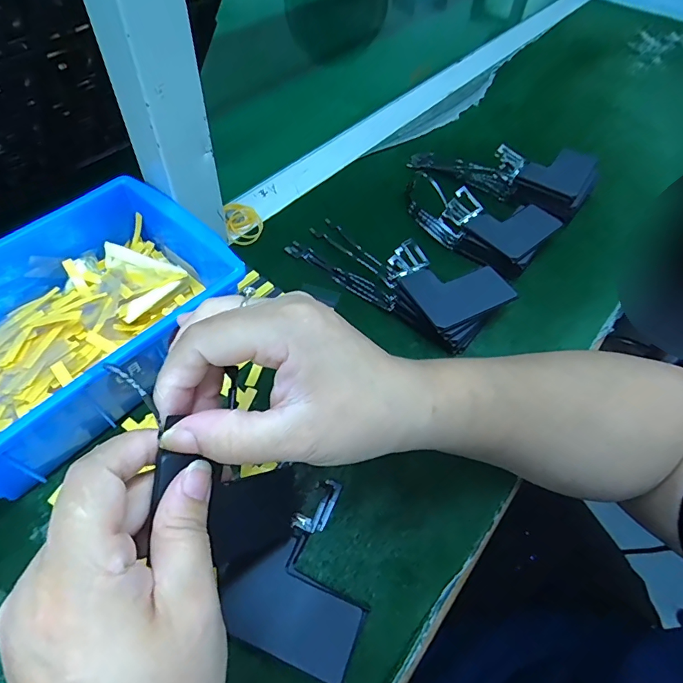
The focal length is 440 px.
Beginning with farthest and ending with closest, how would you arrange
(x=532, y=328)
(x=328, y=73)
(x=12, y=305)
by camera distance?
(x=328, y=73)
(x=532, y=328)
(x=12, y=305)

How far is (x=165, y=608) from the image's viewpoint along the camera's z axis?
0.454 feet

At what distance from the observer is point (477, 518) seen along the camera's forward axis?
271mm

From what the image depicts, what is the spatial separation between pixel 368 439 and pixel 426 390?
1.42 inches

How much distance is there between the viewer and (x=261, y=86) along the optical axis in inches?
72.53

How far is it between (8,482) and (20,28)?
25.9 centimetres

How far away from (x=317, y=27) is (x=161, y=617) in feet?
6.003

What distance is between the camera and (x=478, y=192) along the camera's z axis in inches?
18.22

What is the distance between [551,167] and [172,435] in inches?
16.25

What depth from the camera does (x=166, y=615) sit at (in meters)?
0.137

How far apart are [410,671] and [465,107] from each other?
22.64 inches

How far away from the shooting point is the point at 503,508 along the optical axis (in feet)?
0.908

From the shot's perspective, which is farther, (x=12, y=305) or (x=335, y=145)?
(x=335, y=145)

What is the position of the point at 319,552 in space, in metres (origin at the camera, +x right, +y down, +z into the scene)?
(-0.013, 0.122, 0.253)

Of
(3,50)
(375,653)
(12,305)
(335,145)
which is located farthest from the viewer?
(335,145)

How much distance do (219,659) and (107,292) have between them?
0.841 ft

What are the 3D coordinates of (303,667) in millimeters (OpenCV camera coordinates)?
(-18, 160, 215)

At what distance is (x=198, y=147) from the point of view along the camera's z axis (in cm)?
30.6

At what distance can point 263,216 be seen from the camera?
0.411 m

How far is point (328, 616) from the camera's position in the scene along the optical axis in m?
0.228

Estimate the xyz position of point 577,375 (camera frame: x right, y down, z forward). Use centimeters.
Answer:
(13.3, 1.9, 24.6)

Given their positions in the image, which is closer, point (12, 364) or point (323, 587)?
point (323, 587)
